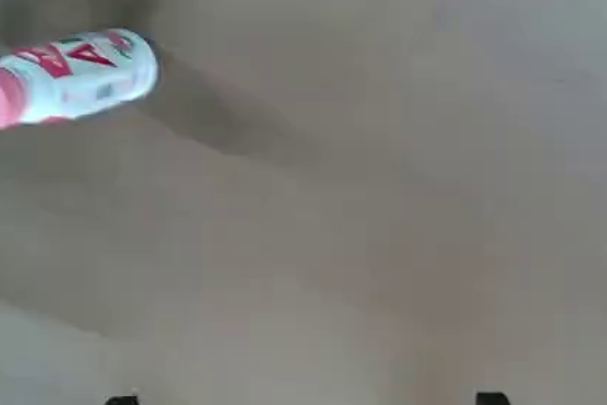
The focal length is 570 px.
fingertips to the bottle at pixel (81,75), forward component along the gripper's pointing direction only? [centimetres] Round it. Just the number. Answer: 29
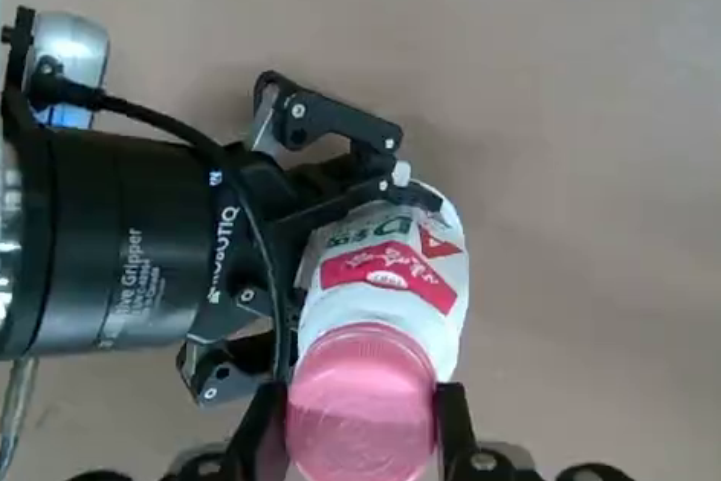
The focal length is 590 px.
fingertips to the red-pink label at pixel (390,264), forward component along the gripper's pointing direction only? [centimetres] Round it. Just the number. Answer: 4
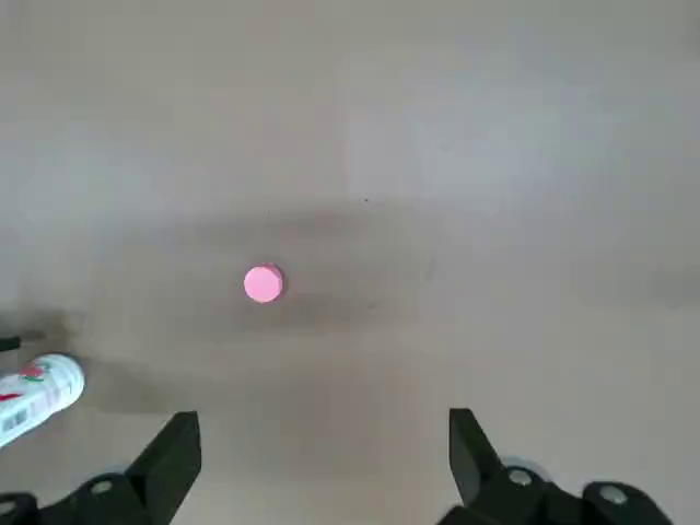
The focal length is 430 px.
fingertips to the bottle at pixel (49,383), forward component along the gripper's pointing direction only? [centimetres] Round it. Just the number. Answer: 29
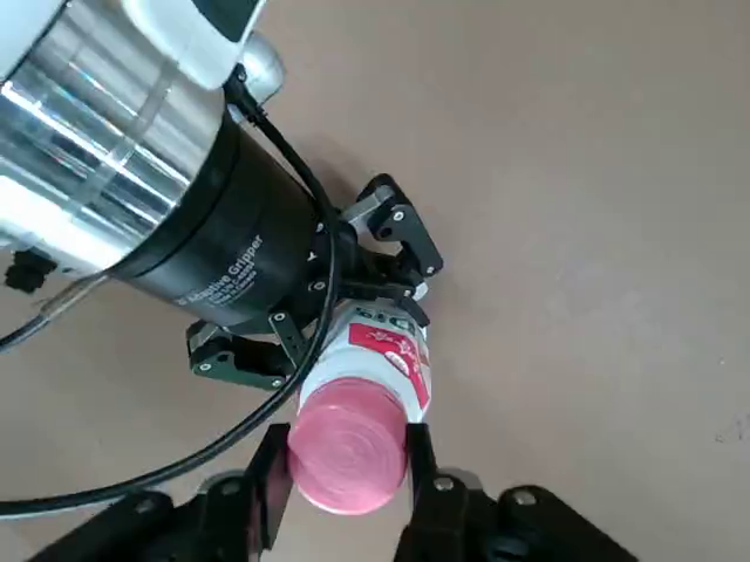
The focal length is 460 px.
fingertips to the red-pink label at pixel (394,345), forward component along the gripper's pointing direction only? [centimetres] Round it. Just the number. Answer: 4
